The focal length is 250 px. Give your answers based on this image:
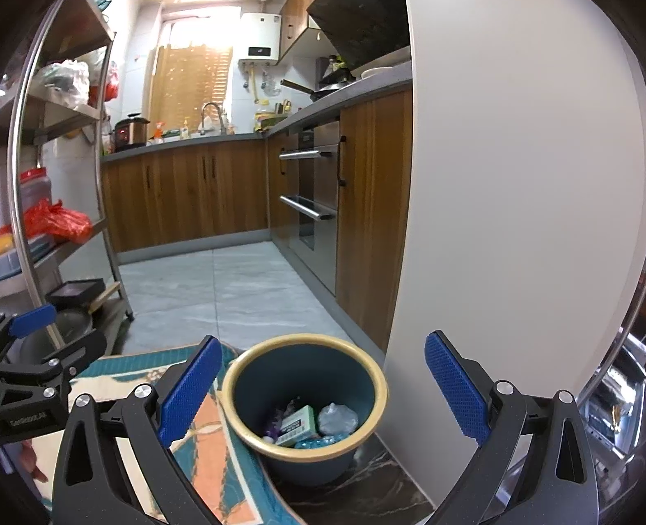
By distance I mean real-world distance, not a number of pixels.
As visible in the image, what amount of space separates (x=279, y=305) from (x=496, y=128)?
991 millimetres

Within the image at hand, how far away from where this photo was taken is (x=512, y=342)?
20.5cm

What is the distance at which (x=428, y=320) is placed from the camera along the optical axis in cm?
32.7

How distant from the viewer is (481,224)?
23.1 centimetres

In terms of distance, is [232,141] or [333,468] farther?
[232,141]

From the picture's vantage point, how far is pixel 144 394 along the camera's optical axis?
58mm

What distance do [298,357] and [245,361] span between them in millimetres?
111

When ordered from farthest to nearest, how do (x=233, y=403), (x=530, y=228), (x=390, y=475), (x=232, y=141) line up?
(x=232, y=141)
(x=390, y=475)
(x=233, y=403)
(x=530, y=228)

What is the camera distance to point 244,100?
182.2 cm

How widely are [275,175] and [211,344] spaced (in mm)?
1484

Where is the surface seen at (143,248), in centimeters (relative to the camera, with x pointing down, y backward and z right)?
(-10.3, -145.5, -126.3)

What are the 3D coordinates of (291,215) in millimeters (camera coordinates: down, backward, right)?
(-237, -1258, -161)

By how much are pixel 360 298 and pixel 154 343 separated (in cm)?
77.1

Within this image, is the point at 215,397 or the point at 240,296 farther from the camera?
the point at 240,296

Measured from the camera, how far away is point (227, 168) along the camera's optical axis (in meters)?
1.525

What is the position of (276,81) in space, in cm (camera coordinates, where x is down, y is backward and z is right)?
(-165.1, -185.0, -42.4)

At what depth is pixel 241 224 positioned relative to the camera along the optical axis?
1.717 m

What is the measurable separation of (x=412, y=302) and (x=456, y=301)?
0.085m

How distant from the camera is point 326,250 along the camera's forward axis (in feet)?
2.987

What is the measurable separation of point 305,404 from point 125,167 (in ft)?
5.691

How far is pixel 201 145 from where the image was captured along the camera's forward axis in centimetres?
139.4

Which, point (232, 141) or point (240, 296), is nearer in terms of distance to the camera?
point (240, 296)

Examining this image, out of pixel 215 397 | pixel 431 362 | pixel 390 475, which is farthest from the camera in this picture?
pixel 390 475
